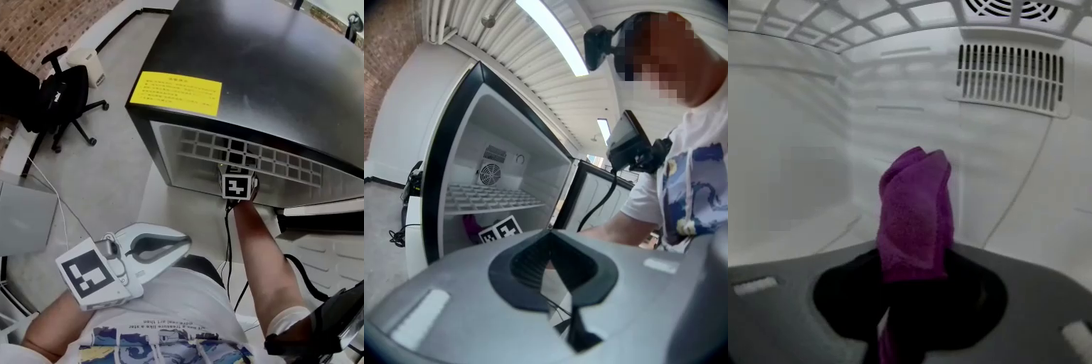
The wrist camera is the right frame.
Query: What depth does the camera see the point at 815,136 at? Report lengths in mm. Answer in JSON.
Result: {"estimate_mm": 139}
Query: Looking at this photo, what's the depth of the point at 838,70? Report lengths in mm. Answer in JSON.
Result: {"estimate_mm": 129}
Query: If I'm looking through this camera, how far away is the point at 1004,48? Report lengths in mm. Answer in JSON.
Result: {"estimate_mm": 76}
